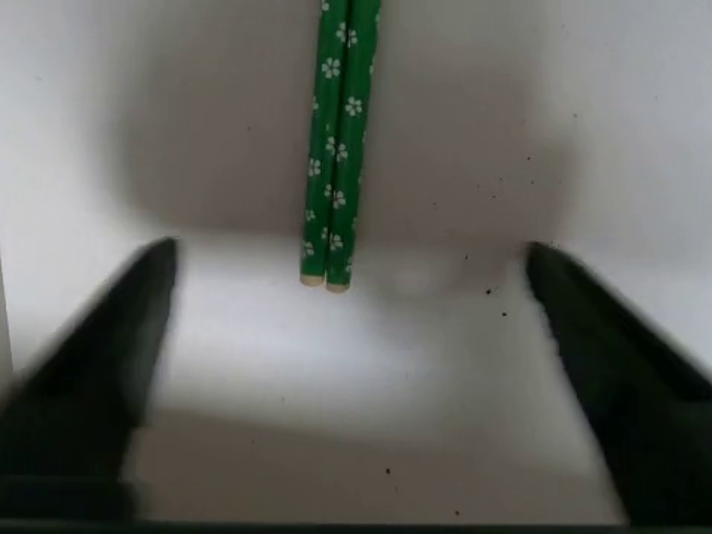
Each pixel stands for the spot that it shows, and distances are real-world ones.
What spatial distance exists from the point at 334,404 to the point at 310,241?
0.059 meters

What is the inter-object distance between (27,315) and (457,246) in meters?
0.140

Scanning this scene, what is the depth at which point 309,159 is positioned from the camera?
0.134 metres

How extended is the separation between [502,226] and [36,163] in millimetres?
138

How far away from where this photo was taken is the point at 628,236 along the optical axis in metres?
0.145

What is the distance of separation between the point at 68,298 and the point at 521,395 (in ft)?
0.496

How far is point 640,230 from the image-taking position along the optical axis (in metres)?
0.145

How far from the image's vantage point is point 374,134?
13.5 cm

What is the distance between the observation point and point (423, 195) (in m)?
0.141

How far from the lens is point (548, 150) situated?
136mm

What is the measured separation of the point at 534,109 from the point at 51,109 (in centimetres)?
13.4

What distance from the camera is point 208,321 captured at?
0.501ft

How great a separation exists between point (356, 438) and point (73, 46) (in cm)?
14.8

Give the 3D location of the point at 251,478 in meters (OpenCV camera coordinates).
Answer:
(-0.038, 0.077, 0.174)

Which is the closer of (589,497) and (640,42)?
(640,42)

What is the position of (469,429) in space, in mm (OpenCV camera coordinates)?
(38, 55, 168)

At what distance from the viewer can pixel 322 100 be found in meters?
0.127

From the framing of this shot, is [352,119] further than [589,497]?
No

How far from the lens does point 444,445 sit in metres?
0.170

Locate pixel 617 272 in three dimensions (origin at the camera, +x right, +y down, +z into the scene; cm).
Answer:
(7.7, 0.2, 14.9)
